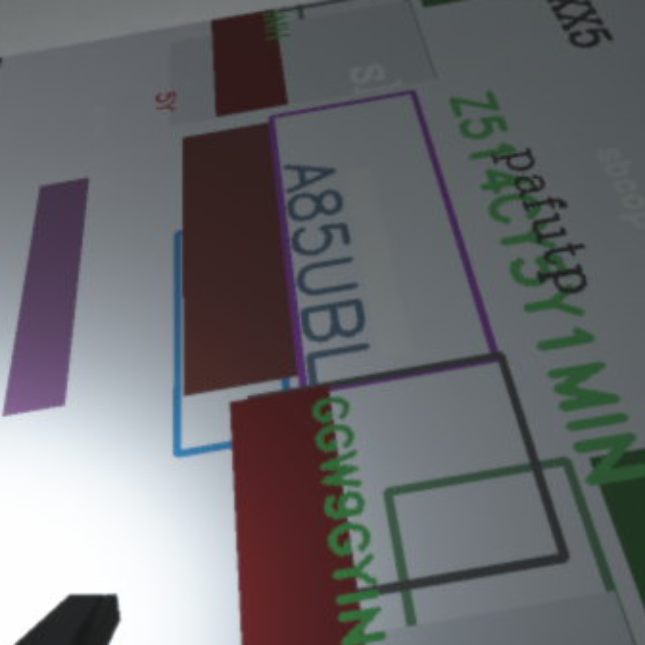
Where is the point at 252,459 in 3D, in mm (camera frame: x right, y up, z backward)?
(-21, -42, -204)

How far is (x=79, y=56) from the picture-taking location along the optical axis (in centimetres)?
34.7

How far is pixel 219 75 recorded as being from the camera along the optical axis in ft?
1.058

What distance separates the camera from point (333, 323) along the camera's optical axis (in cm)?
23.0

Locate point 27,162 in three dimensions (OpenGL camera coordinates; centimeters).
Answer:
(-12.9, 7.0, -30.4)

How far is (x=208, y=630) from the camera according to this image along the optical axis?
176 mm

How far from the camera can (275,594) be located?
17.9cm

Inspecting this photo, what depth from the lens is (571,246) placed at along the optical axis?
0.235 metres

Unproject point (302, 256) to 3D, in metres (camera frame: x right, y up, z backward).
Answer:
(-0.007, 0.024, -0.250)

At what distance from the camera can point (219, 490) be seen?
19.9 cm

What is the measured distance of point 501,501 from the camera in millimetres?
185

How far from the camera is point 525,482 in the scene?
0.614 ft
